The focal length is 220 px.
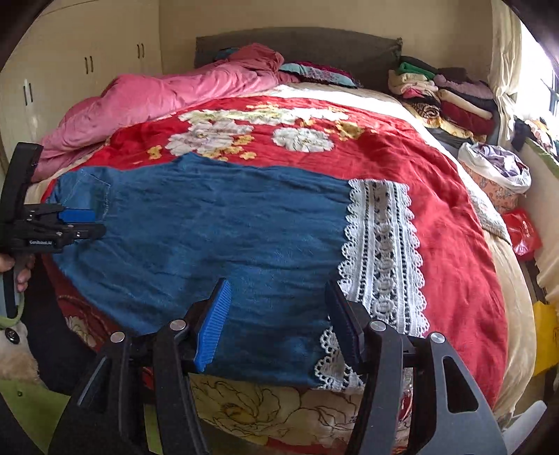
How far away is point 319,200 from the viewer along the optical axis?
0.206 metres

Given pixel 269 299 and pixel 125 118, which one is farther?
pixel 125 118

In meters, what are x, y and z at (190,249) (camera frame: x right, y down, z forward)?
(-0.074, 0.016, 0.173)

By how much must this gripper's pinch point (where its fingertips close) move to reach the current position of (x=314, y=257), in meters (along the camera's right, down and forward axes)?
(0.028, -0.016, 0.035)

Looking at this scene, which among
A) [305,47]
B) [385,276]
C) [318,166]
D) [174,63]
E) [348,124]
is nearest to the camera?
[385,276]

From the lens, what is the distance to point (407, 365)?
6.1cm

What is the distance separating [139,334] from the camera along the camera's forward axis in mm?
127

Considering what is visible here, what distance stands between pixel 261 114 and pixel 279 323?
0.486 metres

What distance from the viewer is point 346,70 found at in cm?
149.3

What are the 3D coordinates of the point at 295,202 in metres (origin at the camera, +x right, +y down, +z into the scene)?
(0.017, -0.026, 0.205)

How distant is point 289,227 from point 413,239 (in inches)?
4.33

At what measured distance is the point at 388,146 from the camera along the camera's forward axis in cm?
30.4

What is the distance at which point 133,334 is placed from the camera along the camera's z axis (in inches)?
5.00

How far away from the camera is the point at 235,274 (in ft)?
0.519

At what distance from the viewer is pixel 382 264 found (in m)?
0.147

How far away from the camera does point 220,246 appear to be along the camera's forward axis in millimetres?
174

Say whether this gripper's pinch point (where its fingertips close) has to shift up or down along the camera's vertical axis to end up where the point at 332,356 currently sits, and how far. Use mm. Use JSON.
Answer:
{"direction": "down", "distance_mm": 40}

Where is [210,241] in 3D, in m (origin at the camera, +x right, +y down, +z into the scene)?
(-0.058, 0.010, 0.178)

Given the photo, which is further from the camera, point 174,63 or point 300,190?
point 174,63

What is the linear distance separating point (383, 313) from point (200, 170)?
0.814 ft

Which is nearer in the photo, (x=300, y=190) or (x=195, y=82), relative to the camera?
(x=300, y=190)

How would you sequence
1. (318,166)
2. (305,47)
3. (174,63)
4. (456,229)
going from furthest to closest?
(174,63)
(305,47)
(318,166)
(456,229)

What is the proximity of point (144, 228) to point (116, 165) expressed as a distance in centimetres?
26.7

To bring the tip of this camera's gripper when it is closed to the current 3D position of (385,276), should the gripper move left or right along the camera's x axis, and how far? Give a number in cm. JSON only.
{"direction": "right", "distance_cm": 7.7}

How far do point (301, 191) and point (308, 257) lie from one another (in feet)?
0.259

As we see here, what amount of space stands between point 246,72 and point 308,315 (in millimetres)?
1359

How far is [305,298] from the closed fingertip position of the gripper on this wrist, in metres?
0.026
